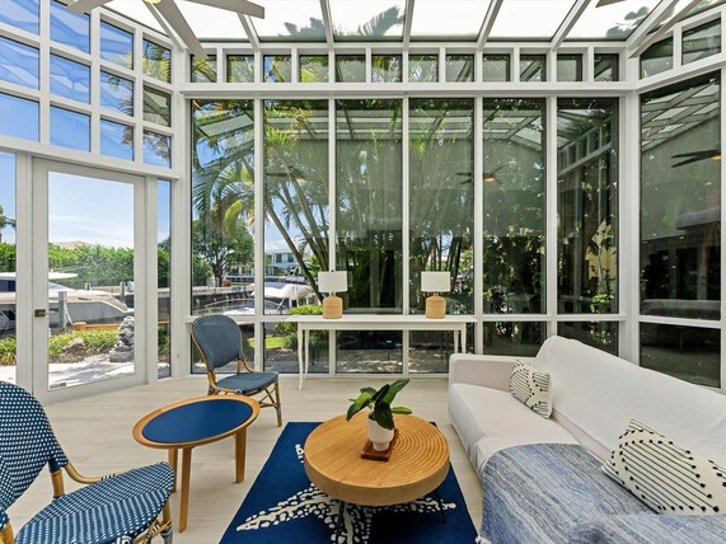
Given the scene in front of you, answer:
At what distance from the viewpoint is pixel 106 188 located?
12.8ft

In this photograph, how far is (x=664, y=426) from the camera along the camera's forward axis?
155cm

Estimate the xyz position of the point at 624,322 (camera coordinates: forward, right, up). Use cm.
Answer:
(412, 345, -66)

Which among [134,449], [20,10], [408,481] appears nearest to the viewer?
[408,481]

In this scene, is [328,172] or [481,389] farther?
[328,172]

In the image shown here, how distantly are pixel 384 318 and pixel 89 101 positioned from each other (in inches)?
165

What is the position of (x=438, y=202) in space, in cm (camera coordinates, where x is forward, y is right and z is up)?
(432, 102, 94)

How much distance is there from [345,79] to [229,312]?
3.53 m

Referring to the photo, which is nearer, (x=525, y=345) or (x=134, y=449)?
(x=134, y=449)

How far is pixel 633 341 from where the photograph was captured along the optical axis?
4053 mm

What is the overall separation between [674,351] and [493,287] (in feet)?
7.28

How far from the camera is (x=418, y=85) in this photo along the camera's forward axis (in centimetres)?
407

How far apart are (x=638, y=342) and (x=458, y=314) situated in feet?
7.66

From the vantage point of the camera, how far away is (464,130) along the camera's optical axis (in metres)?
4.29

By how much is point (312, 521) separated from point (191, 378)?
10.4 ft

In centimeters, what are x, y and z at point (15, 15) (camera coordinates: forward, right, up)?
(337, -348, 258)

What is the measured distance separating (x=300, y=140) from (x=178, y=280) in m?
2.46

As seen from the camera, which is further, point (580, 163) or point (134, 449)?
point (580, 163)

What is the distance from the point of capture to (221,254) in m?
4.43

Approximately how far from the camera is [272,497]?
203 centimetres

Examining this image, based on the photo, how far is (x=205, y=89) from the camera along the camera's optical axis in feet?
13.7

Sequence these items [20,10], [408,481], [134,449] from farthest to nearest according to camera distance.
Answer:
[20,10] → [134,449] → [408,481]

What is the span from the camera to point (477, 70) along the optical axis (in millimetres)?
4224
